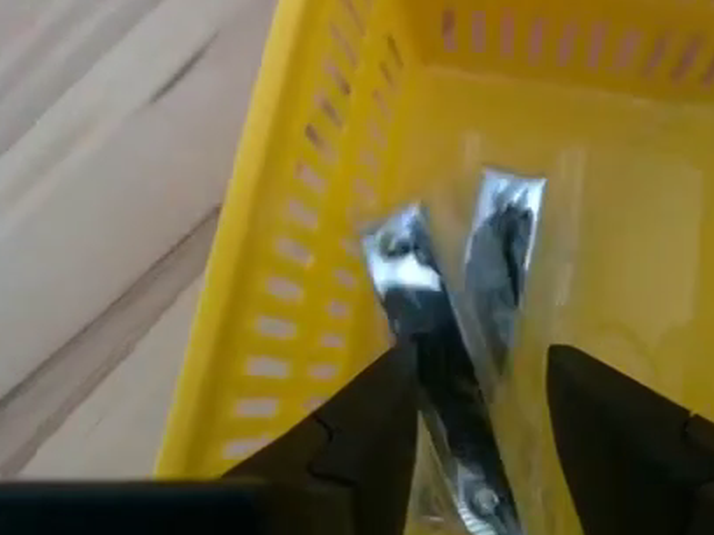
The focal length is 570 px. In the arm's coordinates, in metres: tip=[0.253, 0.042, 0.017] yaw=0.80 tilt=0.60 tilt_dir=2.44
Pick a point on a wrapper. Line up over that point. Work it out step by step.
Wrapper: pixel (472, 499)
Going straight down, the gripper lands at: (485, 376)
Gap right in the picture ~ -0.002 m
Gap up in the picture ~ -0.025 m
Picture right, in the arm's axes = (cos(yaw), sin(yaw)) = (cos(0.80), sin(0.80)) = (0.697, 0.717)
Picture up, in the arm's axes = (-sin(yaw), cos(yaw)) = (-0.717, 0.697)
Move = gap right * picture right + gap up * picture up = -0.002 * (0.697, 0.717) + (-0.025) * (-0.717, 0.697) = (0.017, -0.019) m
Target = tip + move = (0.253, 0.042) + (0.017, -0.019) = (0.270, 0.023) m
Length of the move = sqrt(0.017**2 + (-0.019)**2) = 0.025 m
Already lined up (within 0.02 m)? 0.025 >= 0.02, so no
